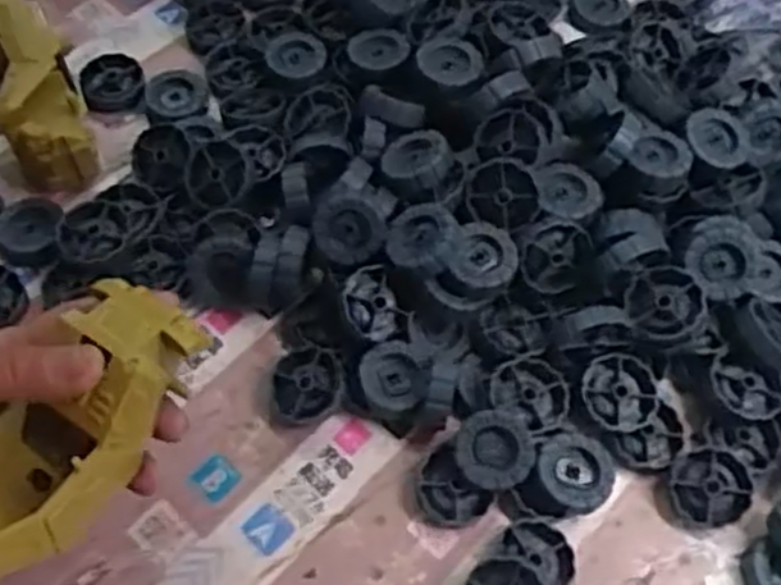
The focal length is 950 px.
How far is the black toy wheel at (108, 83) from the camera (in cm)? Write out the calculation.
Edge pixels: (79, 83), (145, 83)
Real span ≈ 4.1 cm
Span in pixels = 145 - 79 = 66 px
Distance from the camera = focal length · real span / span in pixels = 950 · 4.1 / 66 = 59.0 cm
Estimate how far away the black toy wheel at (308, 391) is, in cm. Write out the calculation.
Edge pixels: (308, 346), (308, 424)
Real span ≈ 4.0 cm
Span in pixels = 424 - 346 = 78 px
Distance from the camera = focal length · real span / span in pixels = 950 · 4.0 / 78 = 48.7 cm
